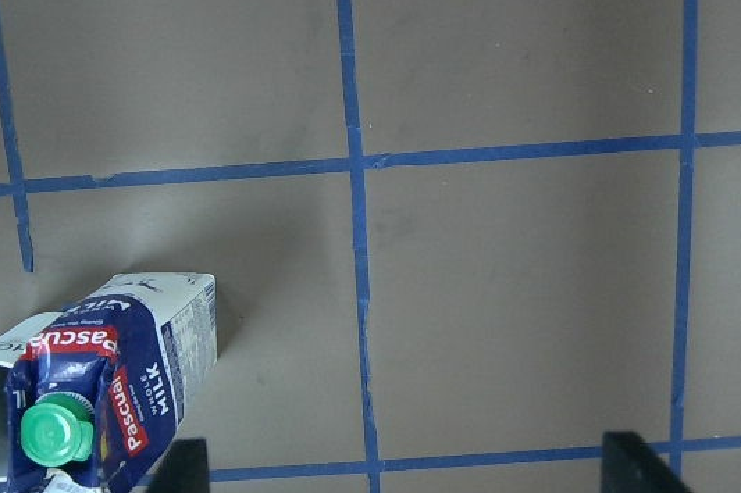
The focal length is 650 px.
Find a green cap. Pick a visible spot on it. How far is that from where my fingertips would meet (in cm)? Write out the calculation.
Where the fingertips would meet: at (400, 449), depth ≈ 16.0 cm
Green cap: at (54, 425), depth ≈ 29.1 cm
Forward = object depth - fingertip depth = 29.1 - 16.0 = 13.1 cm
Right of the fingertips ≈ -14.6 cm
Down from the fingertips ≈ 3.7 cm
Straight-line distance = √(forward² + right² + down²) = √(13.1² + (-14.6)² + 3.7²) = 20.0 cm
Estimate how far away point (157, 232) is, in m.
0.470
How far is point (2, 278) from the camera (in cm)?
47.6
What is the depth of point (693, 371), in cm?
49.1
